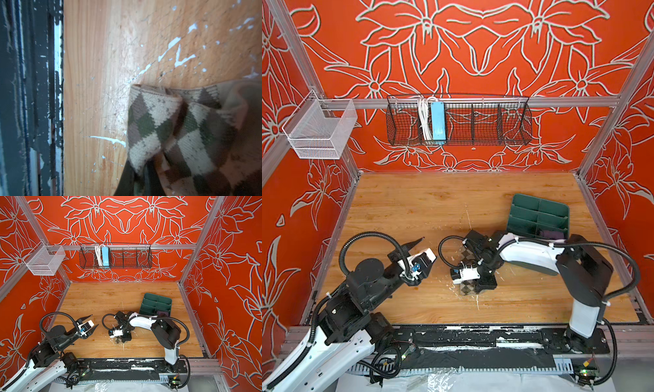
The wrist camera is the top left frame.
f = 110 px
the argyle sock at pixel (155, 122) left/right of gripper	right
